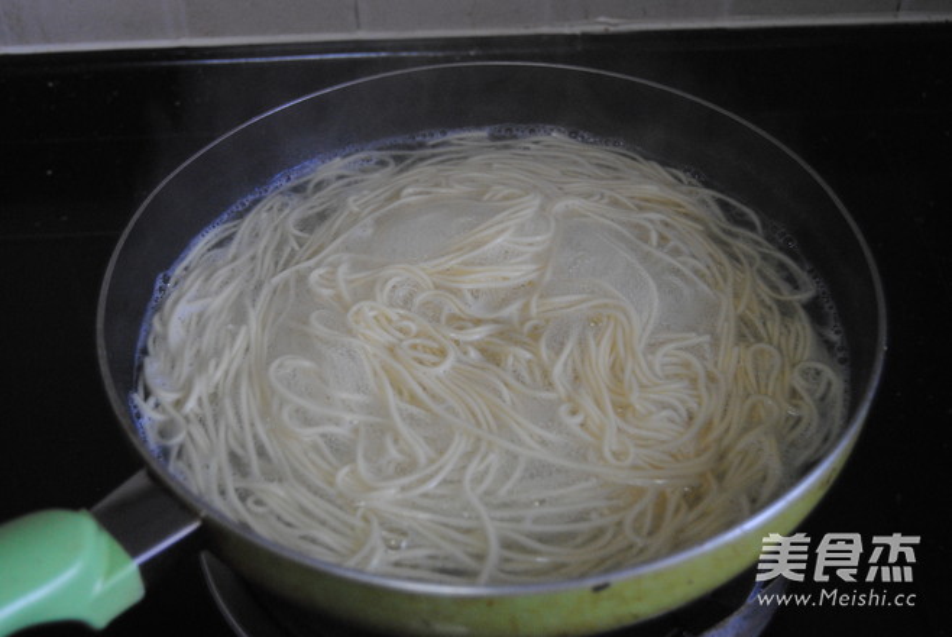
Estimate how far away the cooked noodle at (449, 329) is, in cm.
50.6
